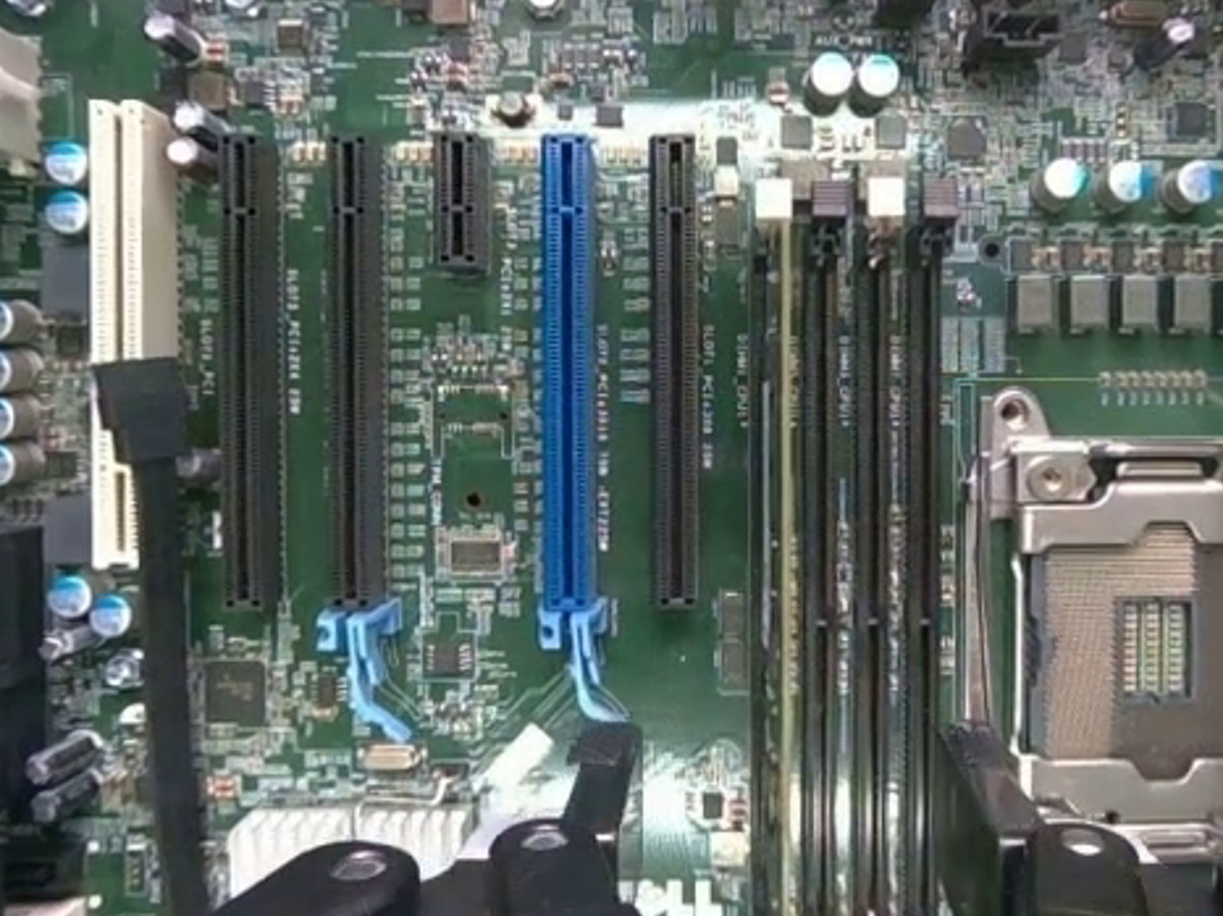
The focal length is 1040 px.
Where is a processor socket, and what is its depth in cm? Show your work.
Location: (1174, 562)
Edges: (1152, 824), (1156, 439)
Size in the image = √((1156 − 1152)² + (824 − 439)²) = 385 px
Physical size ≈ 7.6 cm
Distance = focal length × physical size / size in the image = 1040 × 7.6 / 385 = 20.5 cm
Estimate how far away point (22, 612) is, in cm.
19.2
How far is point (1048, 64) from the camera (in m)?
0.21
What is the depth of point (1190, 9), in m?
0.21
